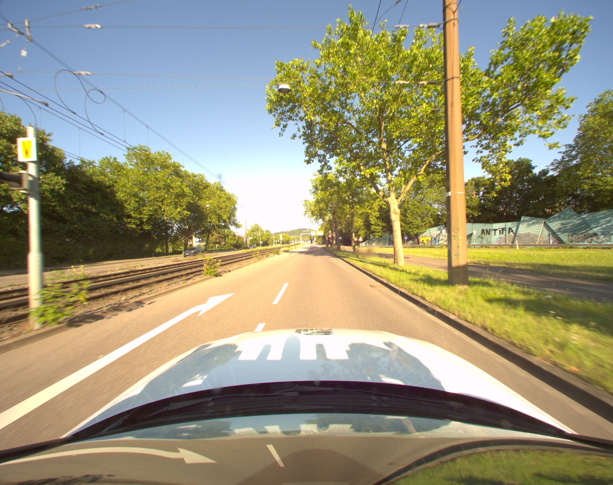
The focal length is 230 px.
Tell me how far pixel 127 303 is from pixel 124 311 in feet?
1.24

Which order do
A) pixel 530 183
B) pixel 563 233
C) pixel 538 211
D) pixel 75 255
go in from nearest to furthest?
pixel 75 255, pixel 563 233, pixel 538 211, pixel 530 183

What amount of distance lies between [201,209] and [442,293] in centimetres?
5029

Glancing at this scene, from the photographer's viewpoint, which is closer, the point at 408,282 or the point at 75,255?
the point at 408,282

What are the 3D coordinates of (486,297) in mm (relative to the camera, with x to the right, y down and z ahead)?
(4073, 1277, 5305)

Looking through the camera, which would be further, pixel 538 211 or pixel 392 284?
pixel 538 211

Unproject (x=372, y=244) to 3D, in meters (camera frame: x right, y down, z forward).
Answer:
(17.45, 0.89, 64.44)

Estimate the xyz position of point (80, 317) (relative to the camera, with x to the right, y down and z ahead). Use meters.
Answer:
(-4.50, 1.47, 4.49)

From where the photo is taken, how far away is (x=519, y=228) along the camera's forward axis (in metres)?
35.1

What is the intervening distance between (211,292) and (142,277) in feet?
18.8

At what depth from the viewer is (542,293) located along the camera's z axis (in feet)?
19.4

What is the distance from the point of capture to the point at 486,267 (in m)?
11.7

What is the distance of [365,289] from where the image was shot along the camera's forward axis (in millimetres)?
7308

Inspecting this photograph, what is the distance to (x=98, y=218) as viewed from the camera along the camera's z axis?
93.8 feet

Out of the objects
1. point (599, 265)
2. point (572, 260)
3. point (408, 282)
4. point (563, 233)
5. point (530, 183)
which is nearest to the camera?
point (408, 282)

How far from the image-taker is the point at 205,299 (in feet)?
20.3

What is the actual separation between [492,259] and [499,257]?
292 centimetres

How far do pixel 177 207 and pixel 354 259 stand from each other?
33895 mm

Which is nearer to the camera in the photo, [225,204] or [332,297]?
[332,297]

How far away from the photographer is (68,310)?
13.3 feet

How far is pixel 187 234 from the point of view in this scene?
52.9 meters

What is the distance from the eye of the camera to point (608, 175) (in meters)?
25.2

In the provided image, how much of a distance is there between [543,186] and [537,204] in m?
2.52
